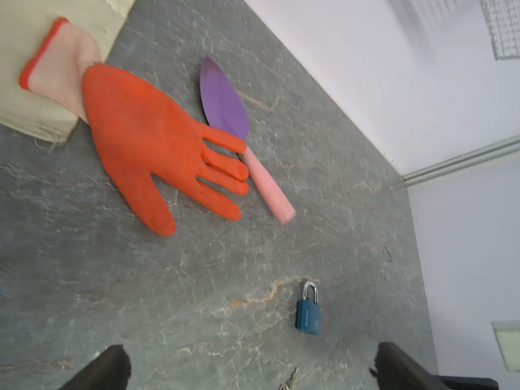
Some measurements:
### If this image were spun half a turn, would the gripper appear right of the pink handle?
(A) yes
(B) no
A

### Would telling the robot to swing its gripper leftward in the camera frame send it toward it or away from it, with respect to the pink handle?
(A) away from it
(B) toward it
A

